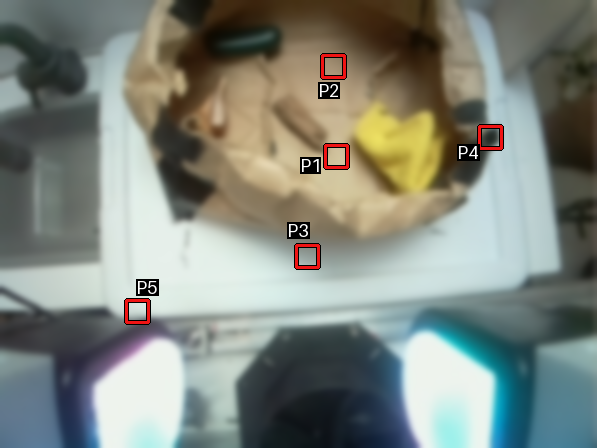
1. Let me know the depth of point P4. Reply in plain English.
The estimated depth of point P4 from the camera is 194 mm.
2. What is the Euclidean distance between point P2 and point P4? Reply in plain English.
Point P2 and point P4 sit about 173 mm from each other.
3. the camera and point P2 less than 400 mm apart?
yes
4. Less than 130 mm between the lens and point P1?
no
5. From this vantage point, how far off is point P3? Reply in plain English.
Measured from the camera, point P3 is 295 mm away.
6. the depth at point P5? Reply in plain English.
Point P5 is at a depth of 294 mm.
